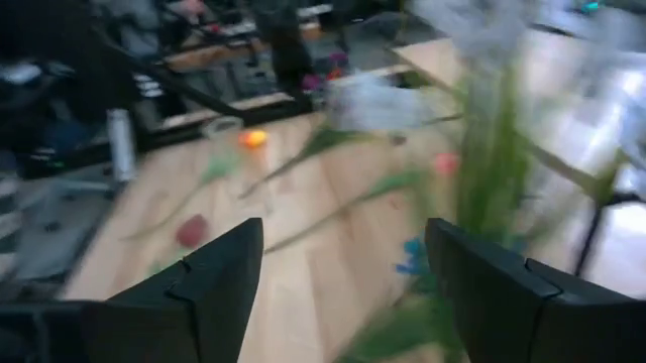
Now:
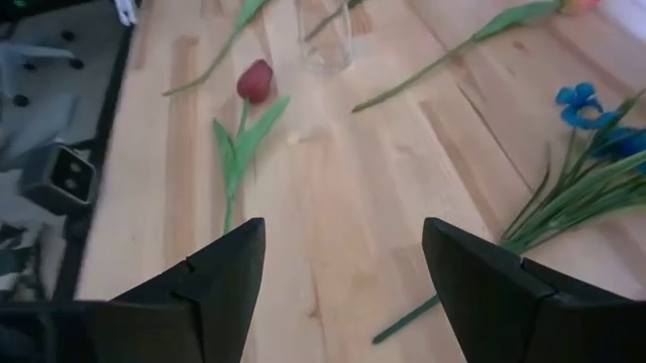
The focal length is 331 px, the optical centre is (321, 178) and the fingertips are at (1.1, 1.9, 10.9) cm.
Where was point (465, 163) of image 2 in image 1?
[324, 302]
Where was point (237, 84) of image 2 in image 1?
[177, 233]
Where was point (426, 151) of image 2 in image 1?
[301, 290]
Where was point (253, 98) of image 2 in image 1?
[186, 244]
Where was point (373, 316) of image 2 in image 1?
out of view
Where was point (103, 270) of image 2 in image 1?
out of view
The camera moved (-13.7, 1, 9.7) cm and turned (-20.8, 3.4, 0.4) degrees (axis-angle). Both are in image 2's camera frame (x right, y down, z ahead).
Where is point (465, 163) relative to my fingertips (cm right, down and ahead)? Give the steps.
In image 1: (324, 302)
Lens distortion: small
Without the rotation = (324, 302) rotated by (20.8, -3.4, -0.4) degrees = (305, 177)
Parallax in x = 305 - 465 = -160 px
Pixels from centre = 305 - 321 = -16 px
Depth = (focal length * move right - pixels from centre * move ahead) / parallax = (331 * (-13.7) - (-16) * 9.7) / (-160) = (-4534.7 - (-155.2)) / (-160) = -4379.5 / (-160) = 27.4 cm
Right of the camera = (x - centre x) * depth / focal length = (465 - 321) * 27.4 / 331 = 11.9 cm
Down from the camera = (y - centre y) * depth / focal length = (163 - 178) * 27.4 / 331 = -1.2 cm
Offset = (right, down, depth) - fingertips = (11.9, -1.2, 27.4) - (1.1, 1.9, 10.9) = (10.8, -3.1, 16.5) cm
Is that point where the fingertips would close? no
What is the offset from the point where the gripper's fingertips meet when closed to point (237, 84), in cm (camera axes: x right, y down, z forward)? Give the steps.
In image 1: (177, 233)
Lens distortion: small
Without the rotation = (177, 233) rotated by (20.8, -3.4, -0.4) degrees = (152, 112)
Parallax in x = 152 - 237 = -85 px
Pixels from centre = 152 - 321 = -169 px
Depth = (focal length * move right - pixels from centre * move ahead) / parallax = (331 * (-13.7) - (-169) * 9.7) / (-85) = (-4534.7 - (-1639.3)) / (-85) = -2895.4 / (-85) = 34.1 cm
Right of the camera = (x - centre x) * depth / focal length = (237 - 321) * 34.1 / 331 = -8.7 cm
Down from the camera = (y - centre y) * depth / focal length = (84 - 178) * 34.1 / 331 = -9.7 cm
Offset = (right, down, depth) - fingertips = (-8.7, -9.7, 34.1) - (1.1, 1.9, 10.9) = (-9.8, -11.6, 23.2) cm
Is that point where the fingertips would close? no
